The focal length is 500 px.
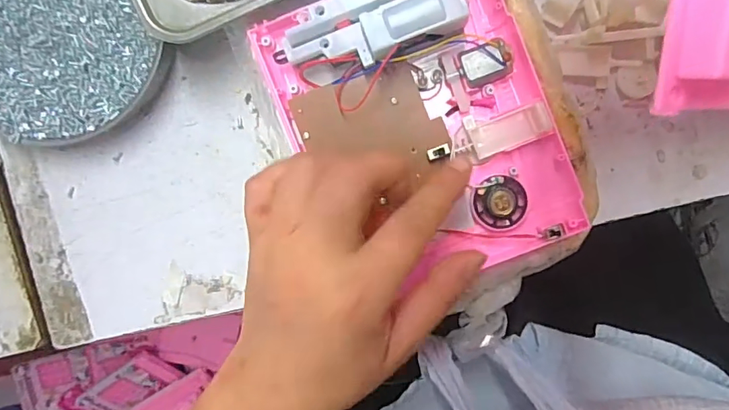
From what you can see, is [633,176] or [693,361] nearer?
[633,176]

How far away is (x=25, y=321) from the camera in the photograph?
33.2 centimetres

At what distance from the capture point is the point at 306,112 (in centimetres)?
26.8

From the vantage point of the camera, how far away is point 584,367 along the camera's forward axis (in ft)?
0.991

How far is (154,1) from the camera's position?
0.860 feet

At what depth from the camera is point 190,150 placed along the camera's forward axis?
31.7 cm

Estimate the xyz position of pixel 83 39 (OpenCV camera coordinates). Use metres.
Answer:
(-0.159, -0.096, 0.294)

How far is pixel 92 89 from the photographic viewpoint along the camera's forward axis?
0.300 metres

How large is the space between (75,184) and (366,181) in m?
0.222

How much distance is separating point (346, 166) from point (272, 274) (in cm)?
5.7

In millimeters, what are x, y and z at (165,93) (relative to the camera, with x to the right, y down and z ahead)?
(-121, -70, 314)

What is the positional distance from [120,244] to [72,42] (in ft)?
0.401

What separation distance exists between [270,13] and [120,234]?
167 mm

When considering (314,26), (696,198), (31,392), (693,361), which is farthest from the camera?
(31,392)

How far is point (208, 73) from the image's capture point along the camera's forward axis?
31.1 centimetres

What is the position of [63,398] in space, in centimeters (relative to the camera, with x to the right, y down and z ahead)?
(-58.5, 37.5, 104.6)

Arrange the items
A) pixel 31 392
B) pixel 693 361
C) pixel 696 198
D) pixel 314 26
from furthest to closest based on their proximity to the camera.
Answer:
pixel 31 392, pixel 693 361, pixel 696 198, pixel 314 26

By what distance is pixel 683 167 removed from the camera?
288mm

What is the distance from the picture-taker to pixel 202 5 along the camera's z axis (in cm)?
26.3

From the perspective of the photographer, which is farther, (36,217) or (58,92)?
(36,217)

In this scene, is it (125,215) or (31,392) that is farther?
(31,392)

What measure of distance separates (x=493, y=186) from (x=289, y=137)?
0.113 m

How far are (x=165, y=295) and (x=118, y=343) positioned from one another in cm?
75.9
